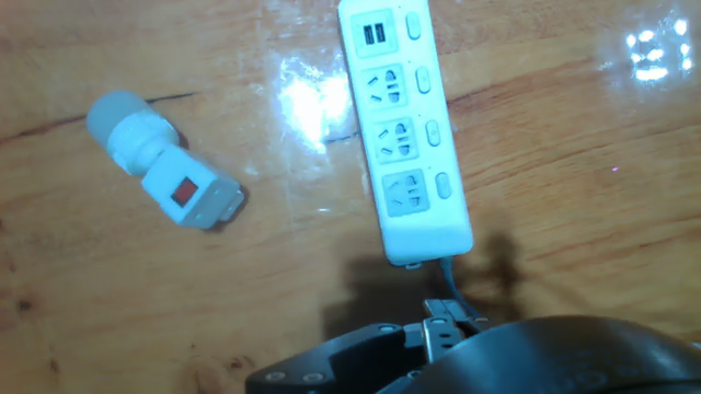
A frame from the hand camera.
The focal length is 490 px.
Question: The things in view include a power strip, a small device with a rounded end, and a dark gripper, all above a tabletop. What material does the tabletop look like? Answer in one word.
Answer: Wood

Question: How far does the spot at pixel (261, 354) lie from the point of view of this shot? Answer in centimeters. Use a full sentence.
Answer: The camera is separated from the spot at pixel (261, 354) by 42.4 cm.

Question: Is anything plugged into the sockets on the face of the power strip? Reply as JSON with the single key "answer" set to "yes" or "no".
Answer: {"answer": "no"}

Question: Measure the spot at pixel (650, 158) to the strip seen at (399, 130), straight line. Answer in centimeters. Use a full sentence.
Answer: distance from the spot at pixel (650, 158) to the strip seen at (399, 130) is roughly 22.4 cm

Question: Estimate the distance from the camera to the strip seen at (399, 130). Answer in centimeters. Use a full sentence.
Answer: Seen from the camera, the strip seen at (399, 130) lies at a depth of 39.1 cm.

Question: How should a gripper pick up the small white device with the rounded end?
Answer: Gently, by its blocky body

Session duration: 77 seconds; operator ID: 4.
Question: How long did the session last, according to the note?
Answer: The session lasted 77 seconds.

